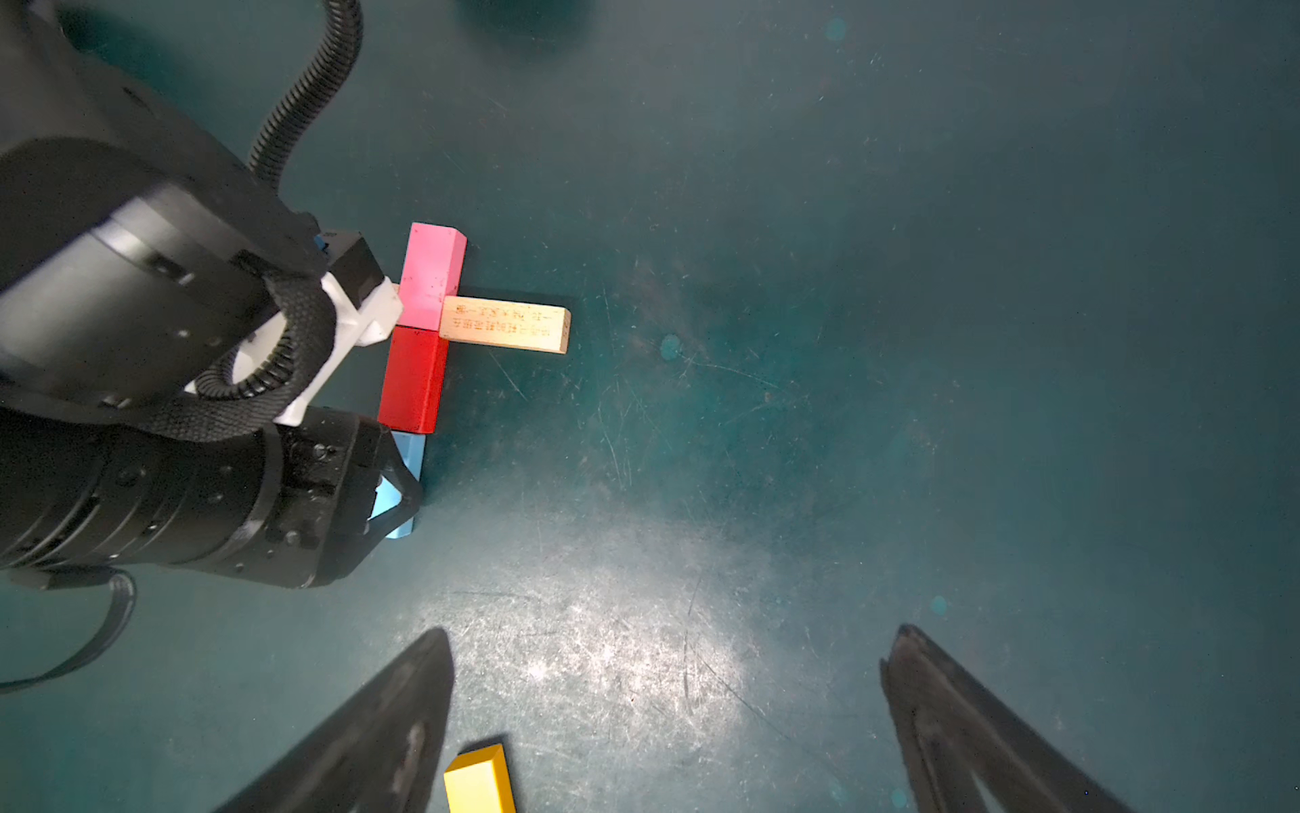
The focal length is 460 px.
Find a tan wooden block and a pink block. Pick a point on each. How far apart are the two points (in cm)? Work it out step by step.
Tan wooden block: pixel (506, 324), depth ≈ 27.9 cm
Pink block: pixel (430, 275), depth ≈ 28.4 cm
Offset in the image plane ≈ 5.7 cm
Depth offset = 28.4 - 27.9 = 0.5 cm
Distance = √(offset in the image plane² + depth offset²) = √(5.7² + 0.5²) = 5.7 cm
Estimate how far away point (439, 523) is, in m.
0.286
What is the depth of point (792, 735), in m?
0.267
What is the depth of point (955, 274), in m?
0.284
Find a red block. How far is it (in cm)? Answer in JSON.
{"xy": [414, 380], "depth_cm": 28.2}
